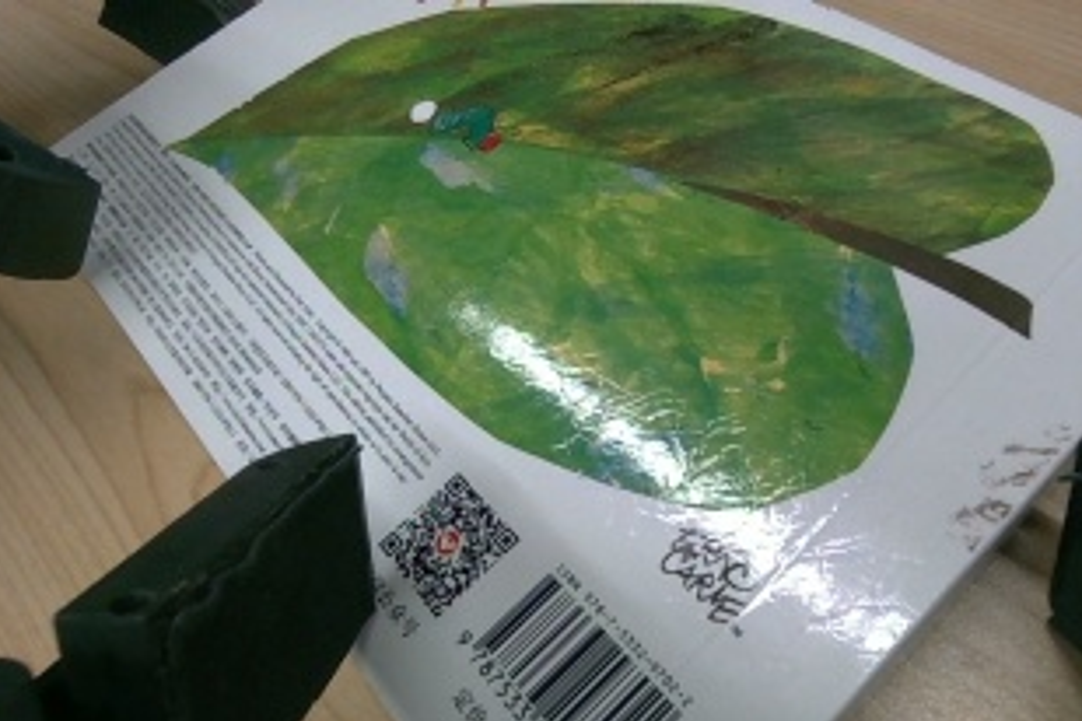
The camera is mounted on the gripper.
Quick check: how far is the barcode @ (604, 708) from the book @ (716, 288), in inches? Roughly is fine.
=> Around 2 inches.
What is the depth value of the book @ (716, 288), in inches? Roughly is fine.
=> It's 4 inches away.
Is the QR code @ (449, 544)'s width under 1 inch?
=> Yep
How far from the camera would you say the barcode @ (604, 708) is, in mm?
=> Roughly 79 millimetres.
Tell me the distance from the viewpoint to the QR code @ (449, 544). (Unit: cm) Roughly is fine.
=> Its depth is about 9 centimetres.
